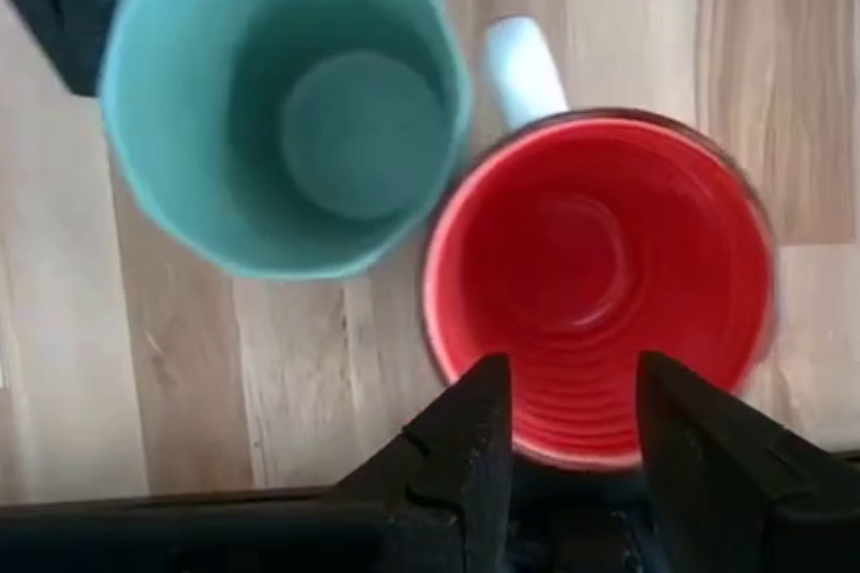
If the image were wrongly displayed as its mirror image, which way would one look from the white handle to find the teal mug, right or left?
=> right
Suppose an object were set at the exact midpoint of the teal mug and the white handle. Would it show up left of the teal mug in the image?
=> no
